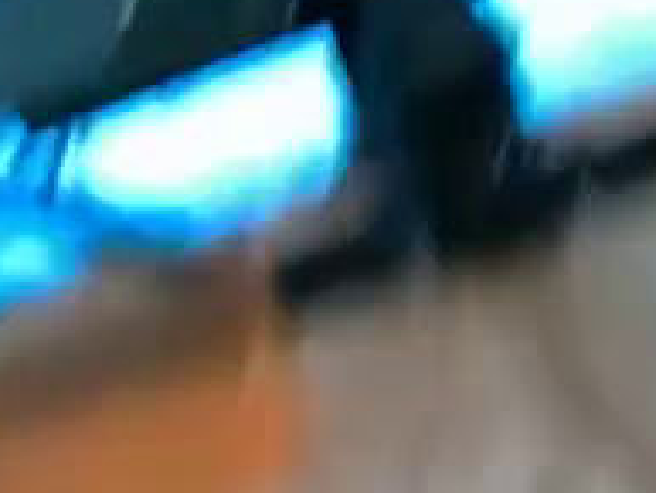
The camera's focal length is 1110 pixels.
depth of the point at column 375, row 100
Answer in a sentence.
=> Looking through the camera, the point at column 375, row 100 is about 64.0 cm away.
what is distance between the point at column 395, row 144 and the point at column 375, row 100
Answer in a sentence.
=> The 3D distance between the point at column 395, row 144 and the point at column 375, row 100 comes to 2.9 cm.
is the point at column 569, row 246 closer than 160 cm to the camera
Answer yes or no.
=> Yes.
